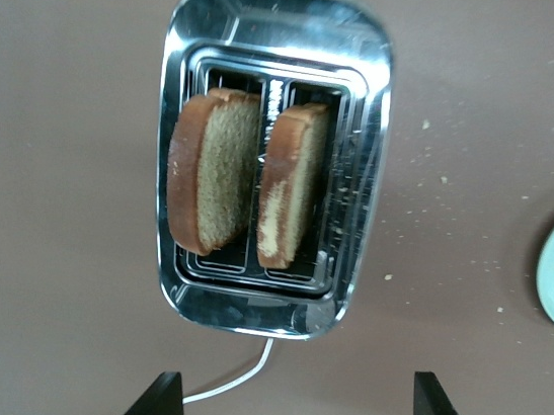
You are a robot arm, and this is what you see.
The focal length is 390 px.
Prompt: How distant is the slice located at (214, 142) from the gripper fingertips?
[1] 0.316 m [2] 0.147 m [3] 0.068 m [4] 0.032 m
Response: 2

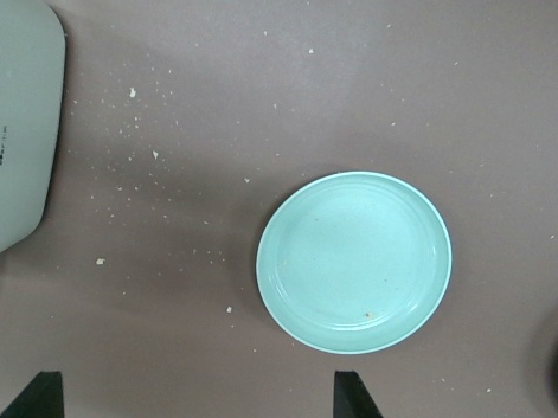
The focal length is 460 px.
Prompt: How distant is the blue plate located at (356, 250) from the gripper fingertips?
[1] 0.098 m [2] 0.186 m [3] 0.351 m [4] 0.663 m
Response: 3

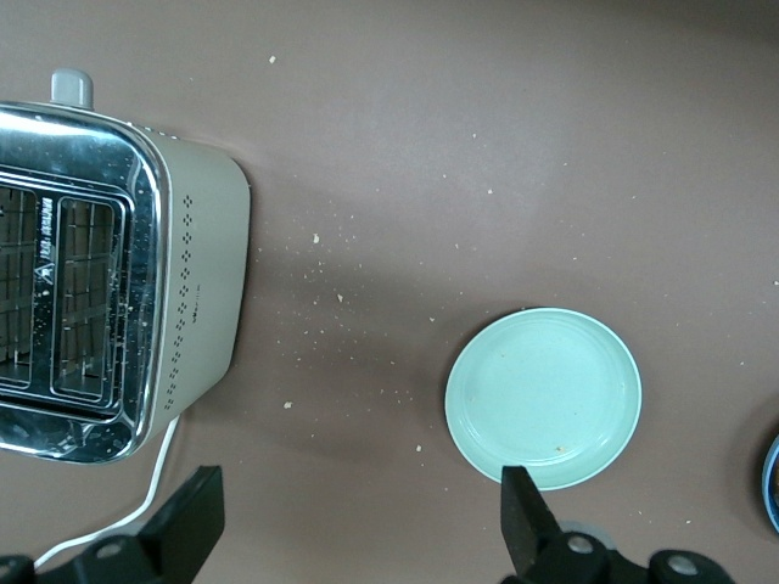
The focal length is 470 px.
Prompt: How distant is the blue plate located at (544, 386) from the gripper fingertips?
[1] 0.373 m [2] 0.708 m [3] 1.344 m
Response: 1

